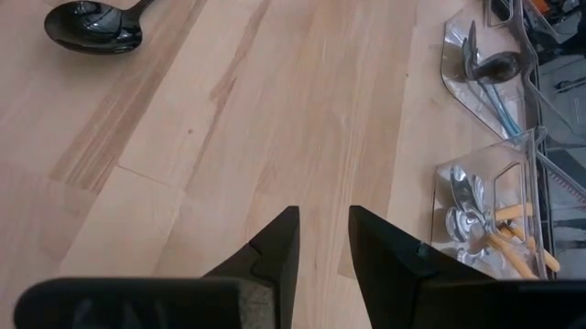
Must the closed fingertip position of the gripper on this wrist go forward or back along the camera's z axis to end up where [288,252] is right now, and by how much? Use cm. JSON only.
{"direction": "back", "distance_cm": 3.7}

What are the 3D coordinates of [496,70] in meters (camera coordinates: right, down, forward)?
(0.278, -0.130, 0.403)

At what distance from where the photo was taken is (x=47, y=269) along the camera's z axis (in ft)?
0.51

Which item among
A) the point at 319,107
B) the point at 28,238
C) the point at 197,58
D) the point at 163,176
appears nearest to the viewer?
the point at 28,238

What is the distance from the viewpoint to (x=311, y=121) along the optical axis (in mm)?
273

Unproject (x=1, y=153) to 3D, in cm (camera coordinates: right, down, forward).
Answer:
(-15.7, -0.6, 15.8)

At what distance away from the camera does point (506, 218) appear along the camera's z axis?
383mm

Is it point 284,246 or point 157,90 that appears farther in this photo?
point 157,90

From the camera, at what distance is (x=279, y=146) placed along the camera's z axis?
24.9cm

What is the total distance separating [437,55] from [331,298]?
36.4 centimetres

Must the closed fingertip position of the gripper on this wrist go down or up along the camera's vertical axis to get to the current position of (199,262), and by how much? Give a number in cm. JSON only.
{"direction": "down", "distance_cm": 4.6}

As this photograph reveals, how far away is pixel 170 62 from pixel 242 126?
6.9 cm

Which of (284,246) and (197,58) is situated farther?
(197,58)

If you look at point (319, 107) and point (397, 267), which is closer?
point (397, 267)

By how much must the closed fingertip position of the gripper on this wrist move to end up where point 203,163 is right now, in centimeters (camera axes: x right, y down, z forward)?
(-7.5, -2.0, 10.4)

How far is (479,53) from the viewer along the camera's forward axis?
18.70 inches

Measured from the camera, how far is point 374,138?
311mm

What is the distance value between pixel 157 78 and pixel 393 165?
0.778 ft

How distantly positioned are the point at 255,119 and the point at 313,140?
0.190ft

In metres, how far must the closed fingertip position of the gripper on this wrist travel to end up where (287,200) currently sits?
0.13

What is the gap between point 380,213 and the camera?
11.47 inches

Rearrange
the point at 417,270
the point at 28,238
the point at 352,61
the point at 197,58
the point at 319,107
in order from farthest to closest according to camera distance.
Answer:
1. the point at 352,61
2. the point at 319,107
3. the point at 197,58
4. the point at 28,238
5. the point at 417,270

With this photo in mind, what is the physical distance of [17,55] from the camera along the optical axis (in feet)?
0.56

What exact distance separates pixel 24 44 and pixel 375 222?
0.726 feet

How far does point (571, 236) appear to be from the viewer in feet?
1.49

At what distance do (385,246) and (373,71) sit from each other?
0.30 metres

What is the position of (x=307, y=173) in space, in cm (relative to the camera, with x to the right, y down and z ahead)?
(1.1, 0.6, 25.8)
